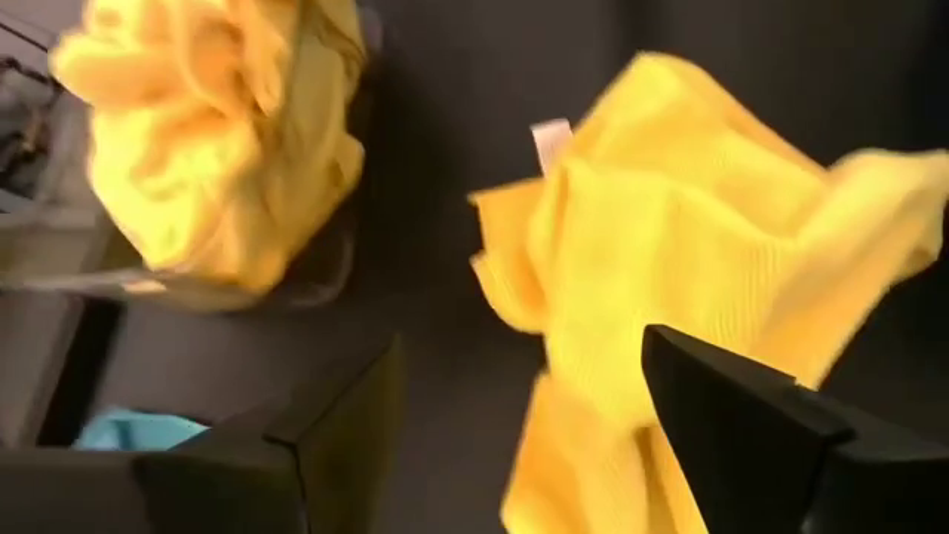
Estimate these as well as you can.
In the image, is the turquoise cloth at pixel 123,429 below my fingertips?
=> yes
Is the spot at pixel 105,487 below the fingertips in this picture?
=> yes
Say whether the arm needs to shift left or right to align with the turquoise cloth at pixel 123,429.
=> left
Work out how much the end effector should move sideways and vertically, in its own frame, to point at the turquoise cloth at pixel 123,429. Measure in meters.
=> left: 0.231 m, then down: 0.137 m
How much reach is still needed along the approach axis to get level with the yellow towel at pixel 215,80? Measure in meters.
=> 0.131 m
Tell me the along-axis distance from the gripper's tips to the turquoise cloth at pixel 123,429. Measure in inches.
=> 5.8 in
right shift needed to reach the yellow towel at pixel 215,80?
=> no
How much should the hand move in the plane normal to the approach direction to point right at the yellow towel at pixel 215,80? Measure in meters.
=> left: 0.127 m, then up: 0.063 m
